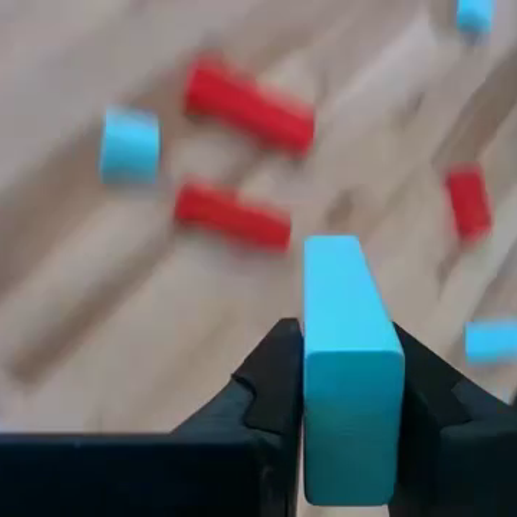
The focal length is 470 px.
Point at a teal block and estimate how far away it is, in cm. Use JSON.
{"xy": [352, 349], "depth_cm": 7.5}
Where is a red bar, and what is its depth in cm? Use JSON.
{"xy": [224, 95], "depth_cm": 29.5}
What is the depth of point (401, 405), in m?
0.075
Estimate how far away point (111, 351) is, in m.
0.263
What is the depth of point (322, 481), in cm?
7.9
